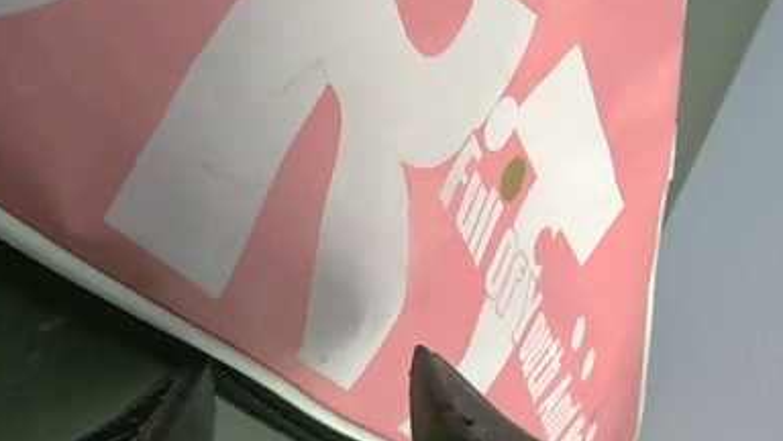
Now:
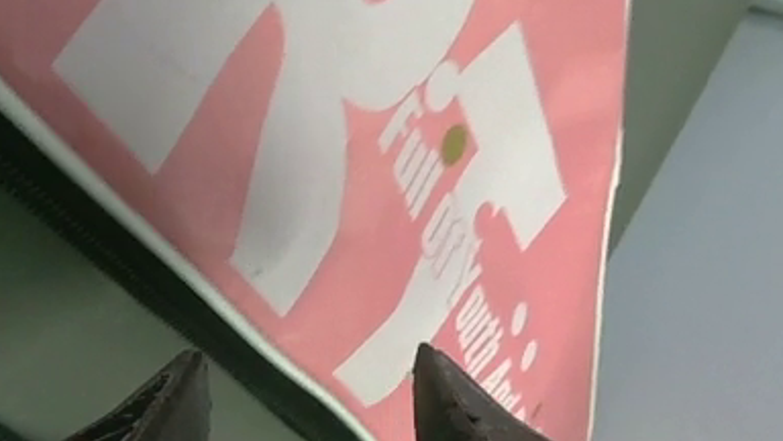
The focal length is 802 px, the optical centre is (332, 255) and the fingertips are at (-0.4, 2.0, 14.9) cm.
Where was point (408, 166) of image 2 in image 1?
[470, 213]
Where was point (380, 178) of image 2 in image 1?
[443, 232]
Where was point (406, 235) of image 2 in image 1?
[471, 282]
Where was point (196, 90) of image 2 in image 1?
[255, 198]
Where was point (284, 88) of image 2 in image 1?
[342, 169]
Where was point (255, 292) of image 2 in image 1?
[323, 376]
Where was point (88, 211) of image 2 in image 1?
[160, 334]
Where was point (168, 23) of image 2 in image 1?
[225, 138]
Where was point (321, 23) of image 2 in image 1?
[379, 92]
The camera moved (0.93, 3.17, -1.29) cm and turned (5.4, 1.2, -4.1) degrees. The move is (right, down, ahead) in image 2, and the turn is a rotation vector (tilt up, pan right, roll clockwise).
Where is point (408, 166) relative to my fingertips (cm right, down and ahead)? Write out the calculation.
Match in image 1: (470, 213)
Lens distortion: small
Corrected for the turn = (470, 213) rotated by (-5.4, -1.2, 4.1) degrees = (453, 298)
Shift in y = 298 − 166 = 132 px
Pixels from centre = 298 − 255 = 43 px
Depth = (focal length × move down − pixels from centre × move ahead) ÷ shift = (802 × 3.17 − 43 × (-1.29)) ÷ 132 = (2542.34 − (-55.47)) ÷ 132 = 2597.81 ÷ 132 = 19.7 cm
Right of the camera = (x − centre x) × depth ÷ focal length = (408 − 332) × 19.7 ÷ 802 = 1.9 cm
Down from the camera = (y − centre y) × depth ÷ focal length = (166 − 255) × 19.7 ÷ 802 = -2.2 cm
Offset = (right, down, depth) − fingertips = (1.9, -2.2, 19.7) − (-0.4, 2.0, 14.9) = (2.3, -4.2, 4.8) cm
If I closed now, would that point be between the fingertips? no
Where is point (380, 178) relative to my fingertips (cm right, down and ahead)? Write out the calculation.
Match in image 1: (443, 232)
Lens distortion: small
Corrected for the turn = (443, 232) rotated by (-5.4, -1.2, 4.1) degrees = (425, 315)
Shift in y = 315 − 178 = 137 px
Pixels from centre = 315 − 255 = 60 px
Depth = (focal length × move down − pixels from centre × move ahead) ÷ shift = (802 × 3.17 − 60 × (-1.29)) ÷ 137 = (2542.34 − (-77.4)) ÷ 137 = 2619.74 ÷ 137 = 19.1 cm
Right of the camera = (x − centre x) × depth ÷ focal length = (380 − 332) × 19.1 ÷ 802 = 1.1 cm
Down from the camera = (y − centre y) × depth ÷ focal length = (178 − 255) × 19.1 ÷ 802 = -1.8 cm
Offset = (right, down, depth) − fingertips = (1.1, -1.8, 19.1) − (-0.4, 2.0, 14.9) = (1.5, -3.8, 4.2) cm
If I closed now, would that point be between the fingertips? no
